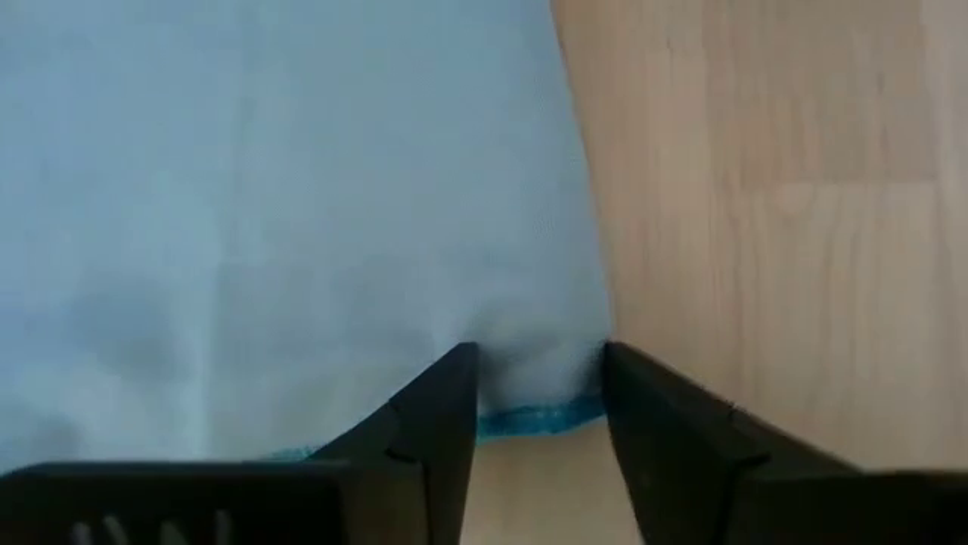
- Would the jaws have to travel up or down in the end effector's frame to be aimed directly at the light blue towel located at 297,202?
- Up.
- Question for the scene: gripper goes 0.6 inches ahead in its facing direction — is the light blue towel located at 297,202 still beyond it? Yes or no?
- Yes.
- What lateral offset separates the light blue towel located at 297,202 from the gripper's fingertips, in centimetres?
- 6.0 centimetres left.
